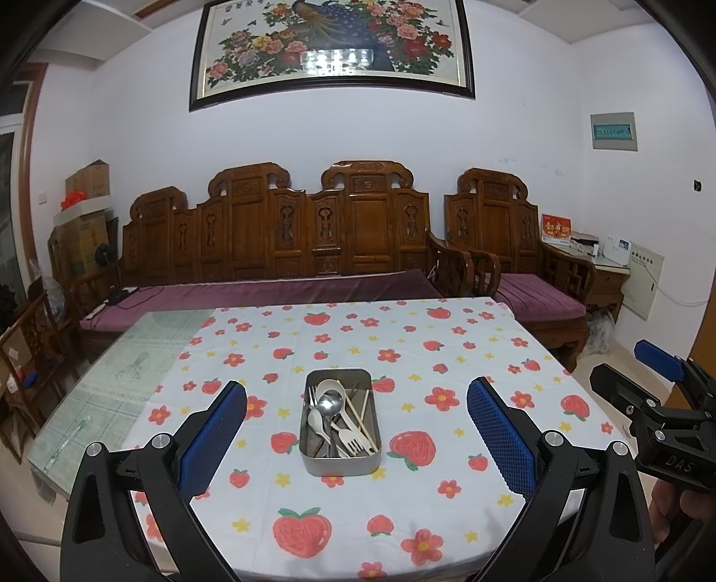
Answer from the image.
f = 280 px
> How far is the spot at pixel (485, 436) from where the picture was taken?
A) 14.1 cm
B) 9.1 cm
B
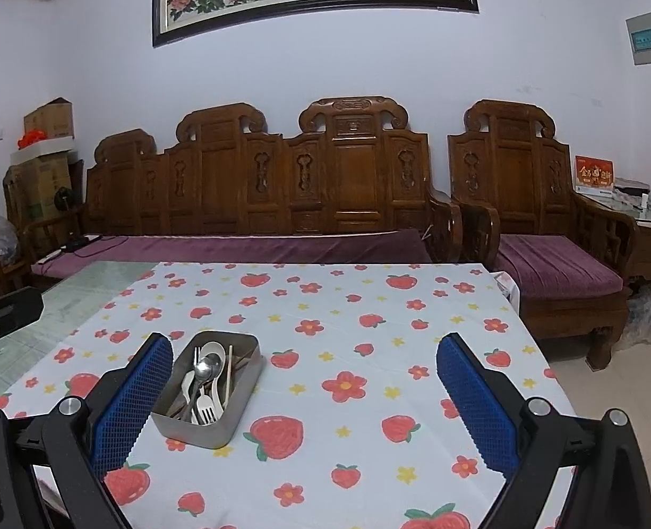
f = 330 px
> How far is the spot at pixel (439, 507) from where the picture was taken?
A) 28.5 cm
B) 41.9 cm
A
